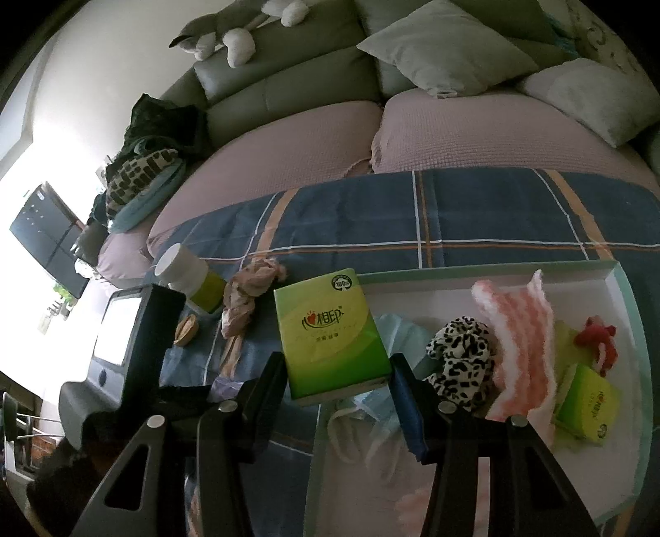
How is the bottle positioned relative to the camera? Give its x, y, z in inches, where the axes are x right, y down, z forward.
Answer: (-6.6, -0.8, 10.2)
How is the green tissue pack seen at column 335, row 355 positioned relative to the camera? Give its x, y, z in inches, where the axes are x right, y down, z forward.
Answer: (0.0, 1.1, 4.4)
